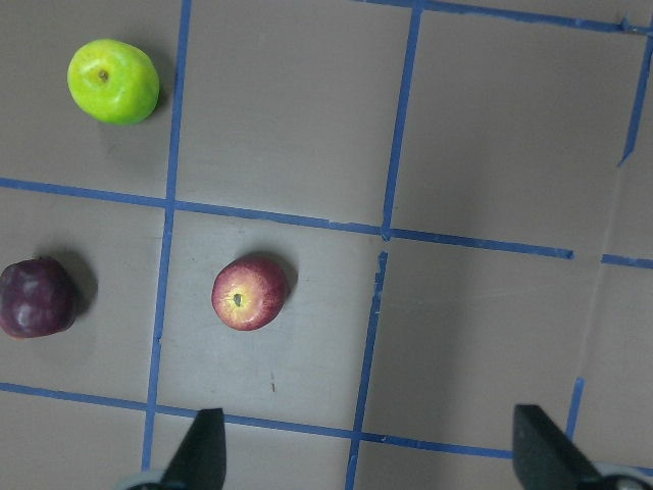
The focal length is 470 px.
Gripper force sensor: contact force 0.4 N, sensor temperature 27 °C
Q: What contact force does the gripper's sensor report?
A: The sensor reports a contact force of 0.4 N.
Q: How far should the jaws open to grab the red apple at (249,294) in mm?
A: 82 millimetres
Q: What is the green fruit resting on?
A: The green fruit is resting on a grey surface divided up by lines of tape.
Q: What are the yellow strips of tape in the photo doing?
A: The strips of tape are blue, not yellow, and they mark out a grid.
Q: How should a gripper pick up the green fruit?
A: Gently around its sides, to avoid bruising
